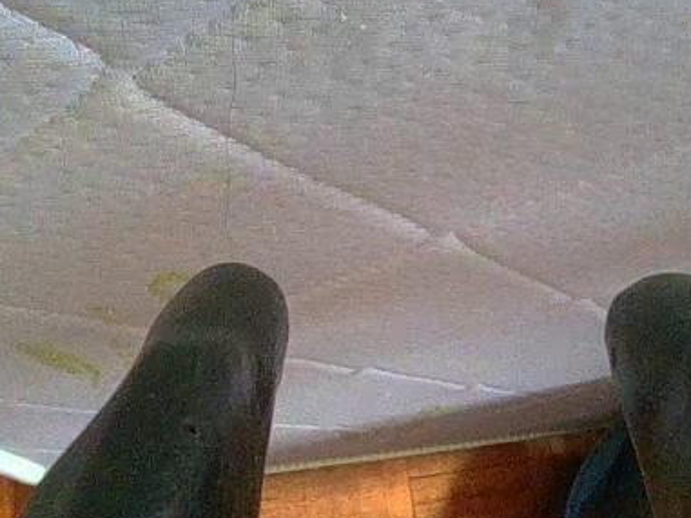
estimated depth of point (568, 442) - 72.8 cm.
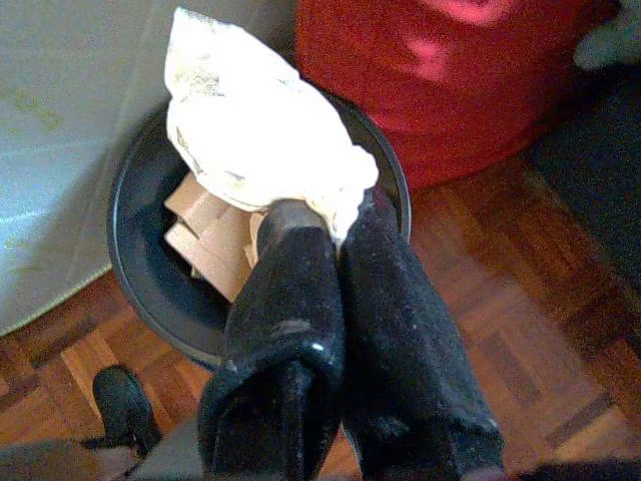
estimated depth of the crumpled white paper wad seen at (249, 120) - 9.3 cm.
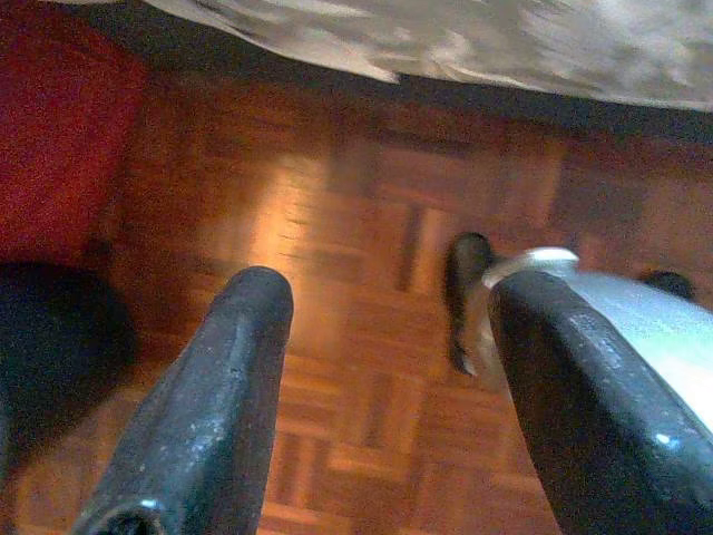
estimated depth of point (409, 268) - 64.3 cm.
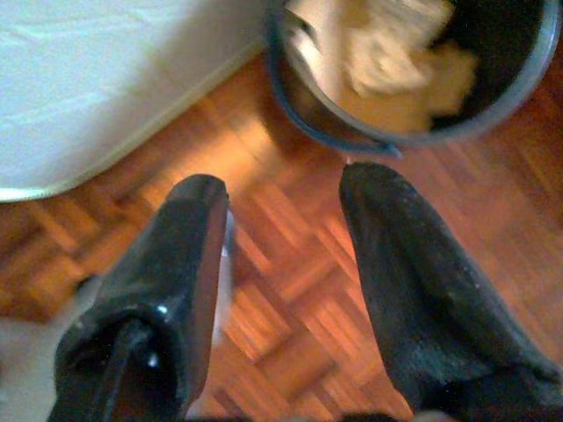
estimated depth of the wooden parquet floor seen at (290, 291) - 68.3 cm.
